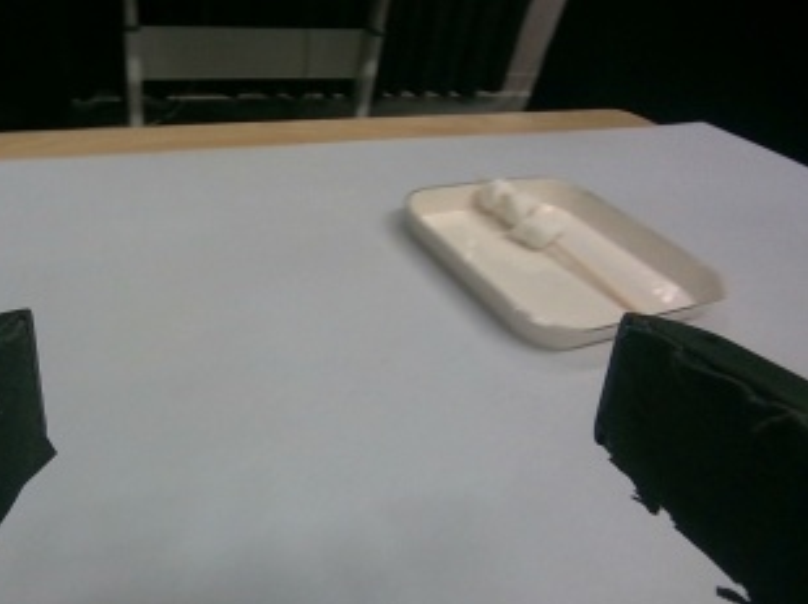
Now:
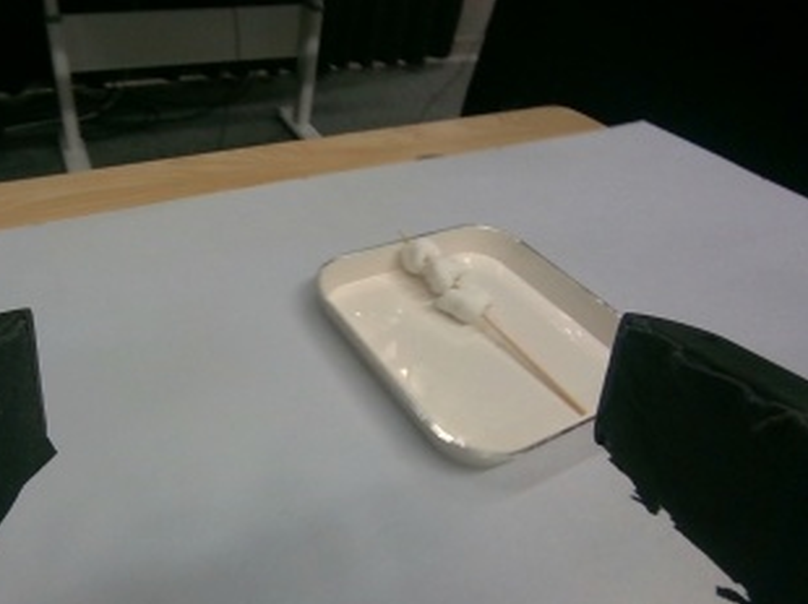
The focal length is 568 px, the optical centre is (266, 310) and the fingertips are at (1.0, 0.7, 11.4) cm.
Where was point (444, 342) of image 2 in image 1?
[517, 264]
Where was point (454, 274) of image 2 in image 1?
[529, 206]
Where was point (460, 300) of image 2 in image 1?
[533, 228]
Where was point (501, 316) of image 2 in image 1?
[571, 244]
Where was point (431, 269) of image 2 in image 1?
[506, 203]
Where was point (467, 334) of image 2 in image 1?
[539, 259]
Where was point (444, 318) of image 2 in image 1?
[517, 246]
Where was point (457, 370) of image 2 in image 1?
[532, 282]
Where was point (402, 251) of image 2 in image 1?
[480, 191]
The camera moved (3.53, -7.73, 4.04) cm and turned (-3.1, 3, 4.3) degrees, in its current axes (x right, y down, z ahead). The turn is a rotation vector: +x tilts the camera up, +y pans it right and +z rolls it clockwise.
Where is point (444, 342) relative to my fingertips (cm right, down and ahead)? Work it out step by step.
Same point in image 1: (517, 264)
Lens distortion: small
Corrected for the turn = (517, 264) rotated by (3.1, -3, -4.3) degrees = (479, 217)
Disparity in y = 217 − 342 = -125 px
Pixels from centre = 217 − 310 = -93 px
Depth = (focal length × move down − pixels from centre × move ahead) / disparity = (568 × (-7.73) − (-93) × 4.04) / (-125) = (-4390.64 − (-375.72)) / (-125) = -4014.92 / (-125) = 32.1 cm
Right of the camera = (x − centre x) × depth / focal length = (444 − 266) × 32.1 / 568 = 10.1 cm
Down from the camera = (y − centre y) × depth / focal length = (342 − 310) × 32.1 / 568 = 1.8 cm
Offset = (right, down, depth) − fingertips = (10.1, 1.8, 32.1) − (1.0, 0.7, 11.4) = (9.1, 1.1, 20.7) cm
Is that point where the fingertips would close? no
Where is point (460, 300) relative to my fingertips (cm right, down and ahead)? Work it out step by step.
Same point in image 1: (533, 228)
Lens distortion: small
Corrected for the turn = (533, 228) rotated by (3.1, -3, -4.3) degrees = (492, 180)
Disparity in y = 180 − 300 = -120 px
Pixels from centre = 180 − 310 = -130 px
Depth = (focal length × move down − pixels from centre × move ahead) / disparity = (568 × (-7.73) − (-130) × 4.04) / (-120) = (-4390.64 − (-525.2)) / (-120) = -3865.44 / (-120) = 32.2 cm
Right of the camera = (x − centre x) × depth / focal length = (460 − 266) × 32.2 / 568 = 11.0 cm
Down from the camera = (y − centre y) × depth / focal length = (300 − 310) × 32.2 / 568 = -0.6 cm
Offset = (right, down, depth) − fingertips = (11.0, -0.6, 32.2) − (1.0, 0.7, 11.4) = (10.0, -1.3, 20.8) cm
Is that point where the fingertips would close? no
